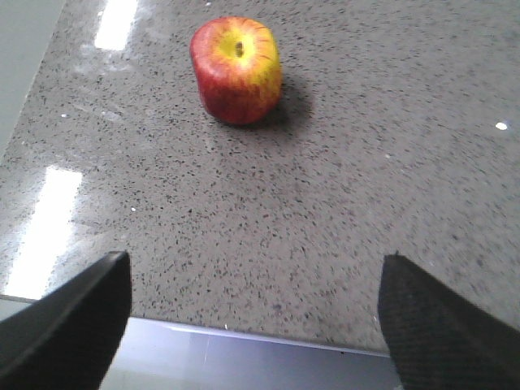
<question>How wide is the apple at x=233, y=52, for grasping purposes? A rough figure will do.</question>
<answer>6 cm</answer>
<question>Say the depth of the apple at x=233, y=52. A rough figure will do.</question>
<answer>28 cm</answer>
